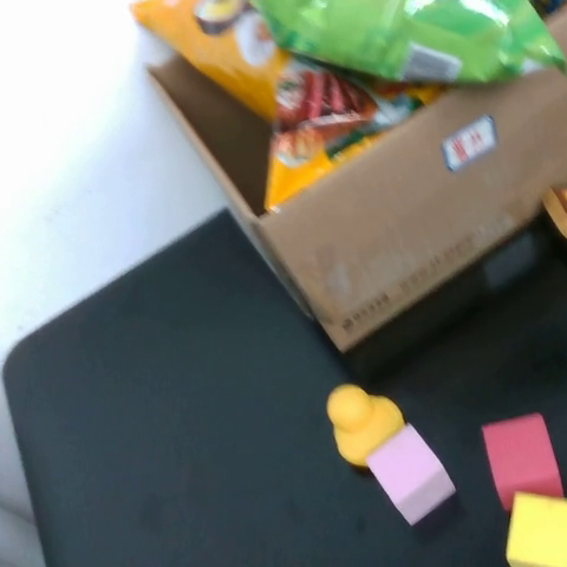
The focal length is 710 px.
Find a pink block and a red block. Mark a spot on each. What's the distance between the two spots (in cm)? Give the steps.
Pink block: at (410, 474), depth ~ 41.6 cm
Red block: at (522, 458), depth ~ 40.7 cm
Gap in the image plane ~ 6.4 cm
Depth gap = 41.6 - 40.7 = 0.9 cm
Distance = sqrt(gap in the image plane**2 + depth gap**2) = sqrt(6.4**2 + 0.9**2) = 6.5 cm
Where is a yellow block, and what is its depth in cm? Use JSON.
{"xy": [546, 533], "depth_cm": 39.6}
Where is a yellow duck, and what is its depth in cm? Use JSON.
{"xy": [363, 423], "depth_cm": 45.2}
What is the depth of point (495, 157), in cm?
47.1
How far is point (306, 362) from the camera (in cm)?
52.7
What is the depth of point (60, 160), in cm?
56.0
